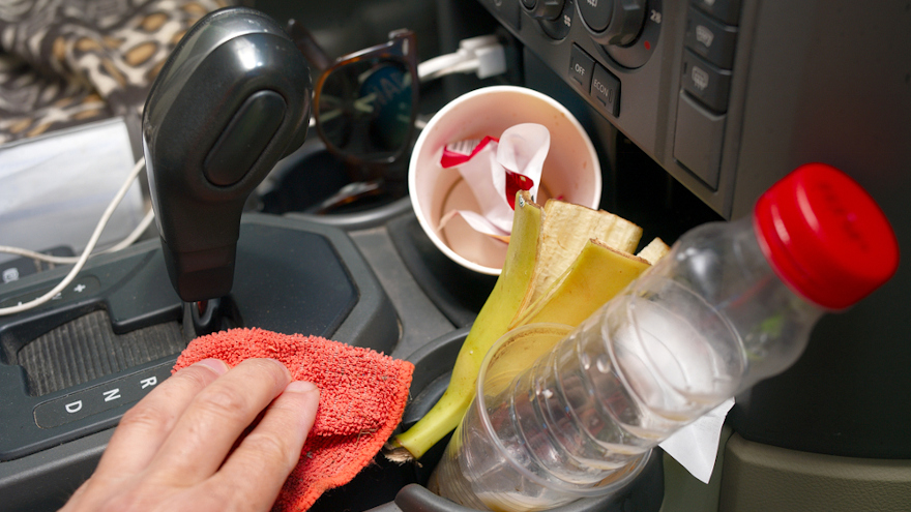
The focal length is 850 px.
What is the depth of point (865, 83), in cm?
22.8
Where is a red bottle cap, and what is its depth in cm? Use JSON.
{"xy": [825, 236], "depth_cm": 20.4}
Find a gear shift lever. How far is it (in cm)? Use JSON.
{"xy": [219, 138], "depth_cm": 28.8}
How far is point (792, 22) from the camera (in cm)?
23.0
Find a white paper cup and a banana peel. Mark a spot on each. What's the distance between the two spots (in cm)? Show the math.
White paper cup: pixel (478, 123), depth: about 39.9 cm
Banana peel: pixel (536, 292), depth: about 32.1 cm
Gap in the image plane: about 7.8 cm
Depth gap = 39.9 - 32.1 = 7.8 cm
Total distance = sqrt(gap in the image plane^2 + depth gap^2) = sqrt(7.8^2 + 7.8^2) = 11.0 cm
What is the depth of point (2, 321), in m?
0.369
